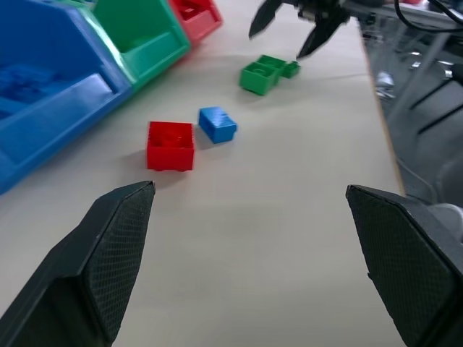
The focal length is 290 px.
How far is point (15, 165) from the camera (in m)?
0.137
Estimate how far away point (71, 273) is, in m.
0.055
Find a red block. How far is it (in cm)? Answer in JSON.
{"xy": [171, 140], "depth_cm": 19.2}
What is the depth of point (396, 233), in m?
0.073
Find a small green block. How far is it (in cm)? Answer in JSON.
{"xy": [291, 69], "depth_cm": 34.0}
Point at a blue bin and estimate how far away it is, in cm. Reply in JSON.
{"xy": [61, 79], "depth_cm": 21.1}
